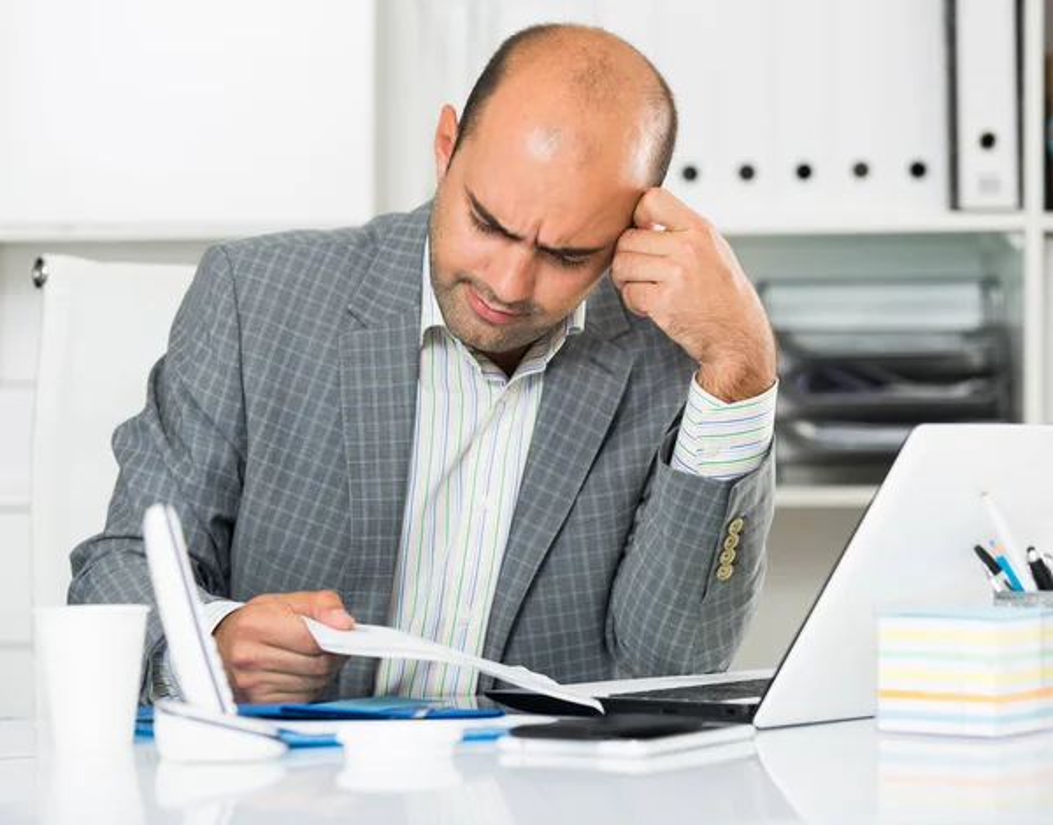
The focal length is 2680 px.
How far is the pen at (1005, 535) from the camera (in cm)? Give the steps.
Opposite edges: (981, 492), (1032, 592)
Actual span across the view ≈ 8.5 cm
Apparent span = √((1032 - 981)² + (592 - 492)²) = 112 px
Depth = focal length × actual span / apparent span = 2680 × 8.5 / 112 = 203.4 cm
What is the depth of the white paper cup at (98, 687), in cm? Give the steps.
Opposite edges: (91, 605), (91, 750)
Actual span across the view ≈ 10.3 cm
Apparent span = 750 - 605 = 145 px
Depth = focal length × actual span / apparent span = 2680 × 10.3 / 145 = 190.4 cm
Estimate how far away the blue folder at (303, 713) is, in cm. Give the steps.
Opposite edges: (134, 727), (500, 718)
Actual span across the view ≈ 26.8 cm
Apparent span = √((500 - 134)² + (727 - 718)²) = 366 px
Depth = focal length × actual span / apparent span = 2680 × 26.8 / 366 = 196.2 cm
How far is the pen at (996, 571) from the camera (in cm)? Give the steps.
Opposite edges: (978, 544), (1006, 592)
Actual span across the view ≈ 4.2 cm
Apparent span = √((1006 - 978)² + (592 - 544)²) = 56 px
Depth = focal length × actual span / apparent span = 2680 × 4.2 / 56 = 201.0 cm
